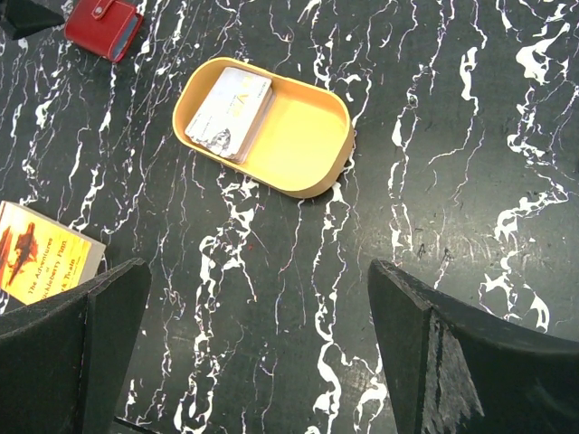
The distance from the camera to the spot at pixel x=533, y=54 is 35.5 centimeters.
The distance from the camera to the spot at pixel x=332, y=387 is 35.9 centimeters.
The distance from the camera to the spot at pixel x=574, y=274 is 31.5 centimeters.
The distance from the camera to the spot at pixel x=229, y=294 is 40.8 centimeters.
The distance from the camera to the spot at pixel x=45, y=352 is 7.9 centimeters.
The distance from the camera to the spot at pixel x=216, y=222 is 42.7 centimeters.
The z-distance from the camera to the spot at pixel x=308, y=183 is 39.3 centimeters.
